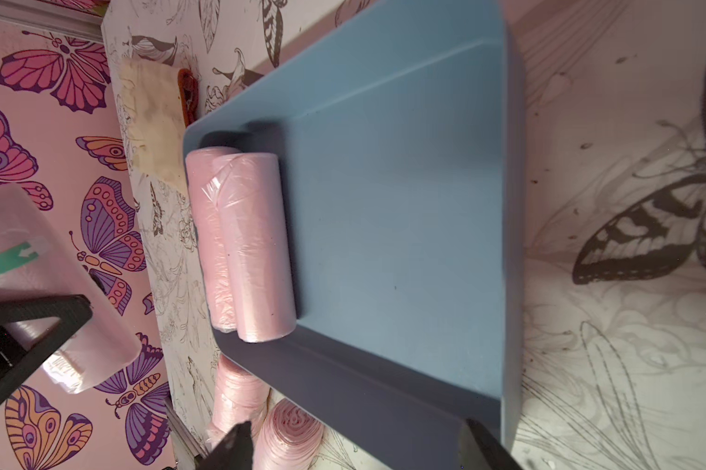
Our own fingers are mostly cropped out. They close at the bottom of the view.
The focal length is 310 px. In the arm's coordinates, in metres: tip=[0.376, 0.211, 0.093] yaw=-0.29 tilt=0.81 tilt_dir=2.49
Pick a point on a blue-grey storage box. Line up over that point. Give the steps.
Blue-grey storage box: at (386, 116)
Going straight down, the gripper lands at: (477, 349)
Gap right in the image ≈ -0.055 m
Gap up in the image ≈ 0.106 m
Image right, in the arm's axes = (cos(yaw), sin(yaw)) = (cos(-0.29), sin(-0.29)) = (0.958, -0.286)
Image up, in the arm's axes = (-sin(yaw), cos(yaw)) = (0.286, 0.958)
Move = gap right × image right + gap up × image up = -0.055 × (0.958, -0.286) + 0.106 × (0.286, 0.958) = (-0.022, 0.117) m
New position = tip + move = (0.376, 0.211) + (-0.022, 0.117) = (0.354, 0.328) m
Distance to move = √((-0.022)² + 0.117²) = 0.119 m
Lined up before moving (within 0.02 m)? 0.119 ≥ 0.02, so no
